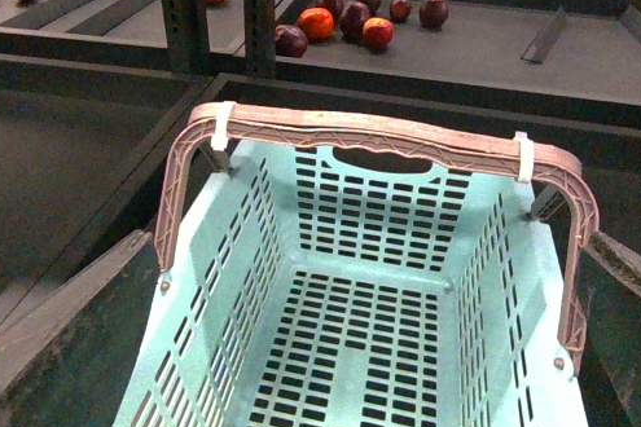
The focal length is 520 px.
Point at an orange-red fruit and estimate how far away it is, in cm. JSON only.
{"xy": [315, 21], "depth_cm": 125.1}
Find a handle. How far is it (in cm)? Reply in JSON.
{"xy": [301, 128], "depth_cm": 34.4}
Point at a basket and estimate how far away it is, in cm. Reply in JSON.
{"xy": [341, 300], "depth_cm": 58.9}
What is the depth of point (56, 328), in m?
0.070
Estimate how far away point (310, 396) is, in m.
0.492
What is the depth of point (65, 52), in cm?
107.4
